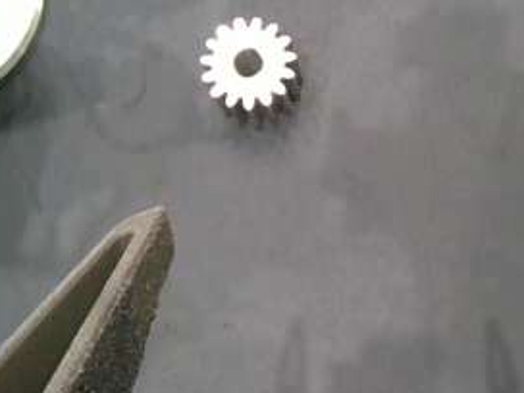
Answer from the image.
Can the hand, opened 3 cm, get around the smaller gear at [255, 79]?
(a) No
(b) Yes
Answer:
a
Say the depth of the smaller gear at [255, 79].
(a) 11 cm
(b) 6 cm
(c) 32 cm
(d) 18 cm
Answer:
c
